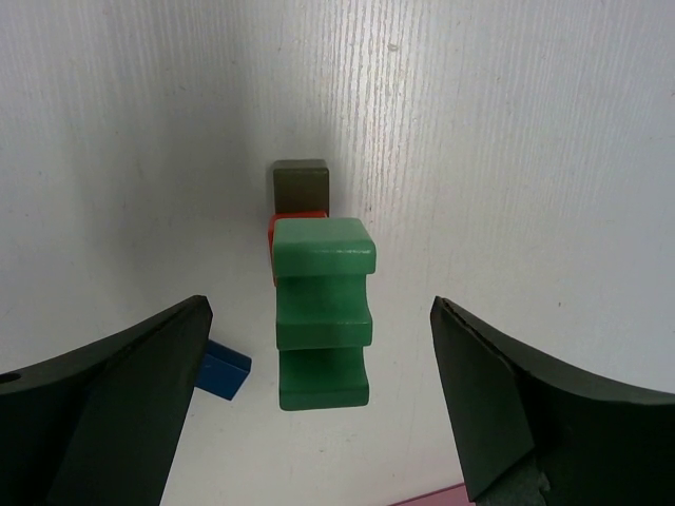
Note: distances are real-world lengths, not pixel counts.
[request] How far is the spot at pixel (214, 124) away from the spot at pixel (508, 357)?
[reply] 0.199 m.
[request] How far is the spot at pixel (170, 172) away from the spot at pixel (475, 399)?
[reply] 0.204 m.
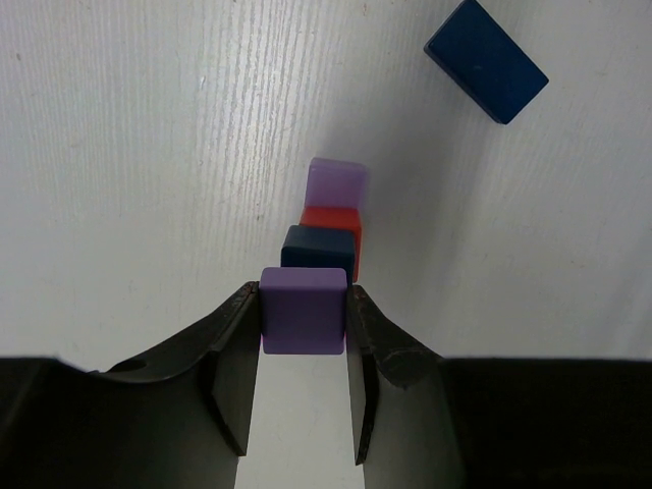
[request] How far is the spot at pixel (206, 184) away from the spot at pixel (545, 320)?
[reply] 0.239 m.
[request] How far is the spot at pixel (216, 439) away from the spot at pixel (524, 134)?
[reply] 0.226 m.
